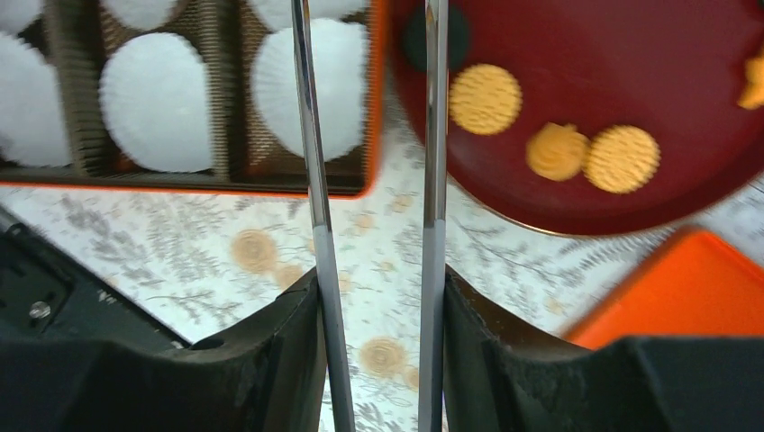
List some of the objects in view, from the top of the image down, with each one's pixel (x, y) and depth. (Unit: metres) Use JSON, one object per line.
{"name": "brown divided box", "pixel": [81, 35], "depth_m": 0.265}
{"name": "dark green round object", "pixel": [413, 39], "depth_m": 0.265}
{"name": "white round object", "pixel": [339, 49], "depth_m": 0.271}
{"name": "dark red plate", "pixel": [671, 69], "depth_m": 0.272}
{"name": "round yellow cracker", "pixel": [485, 99], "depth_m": 0.273}
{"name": "white round object", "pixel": [154, 103], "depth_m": 0.297}
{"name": "white round object", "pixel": [32, 130], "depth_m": 0.299}
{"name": "round yellow cracker", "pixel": [556, 152], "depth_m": 0.278}
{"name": "round yellow cracker", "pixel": [621, 159], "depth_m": 0.279}
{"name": "orange plastic object", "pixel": [695, 283], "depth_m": 0.314}

